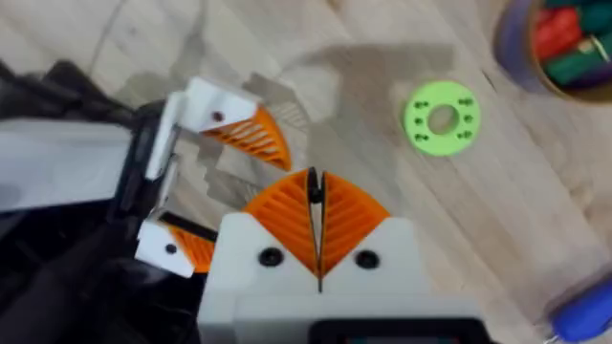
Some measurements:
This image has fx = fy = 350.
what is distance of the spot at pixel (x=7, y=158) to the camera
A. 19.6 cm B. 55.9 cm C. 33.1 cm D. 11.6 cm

A

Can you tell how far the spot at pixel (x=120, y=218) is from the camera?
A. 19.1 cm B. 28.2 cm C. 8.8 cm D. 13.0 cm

B

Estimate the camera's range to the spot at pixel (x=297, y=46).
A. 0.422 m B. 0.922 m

A

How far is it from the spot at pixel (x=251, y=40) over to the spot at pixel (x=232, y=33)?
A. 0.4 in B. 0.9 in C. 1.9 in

B

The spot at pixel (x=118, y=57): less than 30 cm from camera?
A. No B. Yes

A

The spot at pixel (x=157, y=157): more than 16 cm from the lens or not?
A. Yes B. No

A

